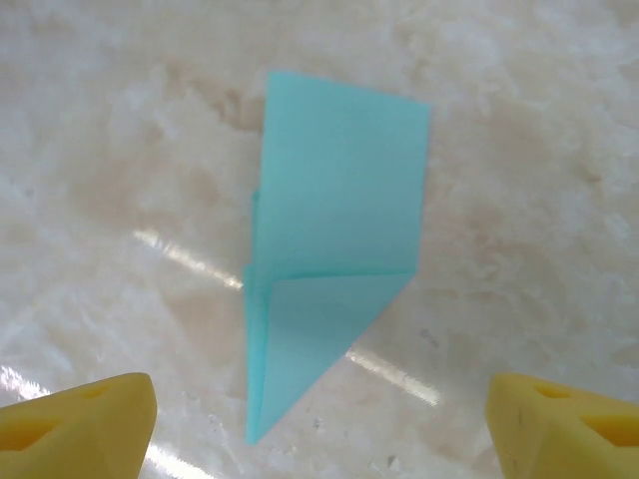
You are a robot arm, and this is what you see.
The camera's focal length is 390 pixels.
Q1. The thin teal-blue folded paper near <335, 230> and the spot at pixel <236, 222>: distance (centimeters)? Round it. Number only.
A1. 6

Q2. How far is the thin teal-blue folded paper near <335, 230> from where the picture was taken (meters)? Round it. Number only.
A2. 0.22

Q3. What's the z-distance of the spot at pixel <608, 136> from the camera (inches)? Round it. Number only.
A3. 10

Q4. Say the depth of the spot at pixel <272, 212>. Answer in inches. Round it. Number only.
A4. 9

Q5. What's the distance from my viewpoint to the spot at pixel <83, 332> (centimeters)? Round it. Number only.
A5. 20

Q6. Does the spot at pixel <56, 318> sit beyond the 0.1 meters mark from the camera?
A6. yes

